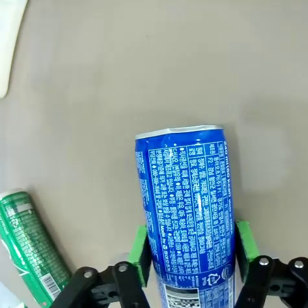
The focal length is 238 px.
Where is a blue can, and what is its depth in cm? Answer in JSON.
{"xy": [186, 202], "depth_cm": 10.7}
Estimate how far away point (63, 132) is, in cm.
21.0
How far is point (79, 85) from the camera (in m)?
0.192
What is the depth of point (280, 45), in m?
0.121
